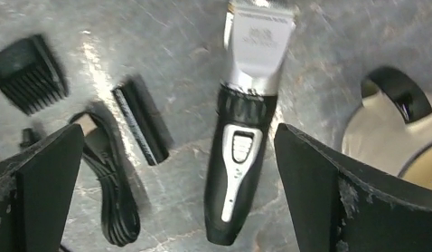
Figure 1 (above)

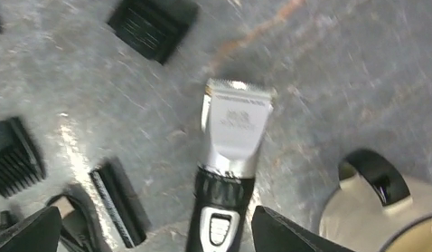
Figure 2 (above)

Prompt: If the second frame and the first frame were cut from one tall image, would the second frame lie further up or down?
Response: Up

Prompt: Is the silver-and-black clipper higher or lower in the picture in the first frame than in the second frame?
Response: Higher

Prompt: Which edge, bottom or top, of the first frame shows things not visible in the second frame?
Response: Bottom

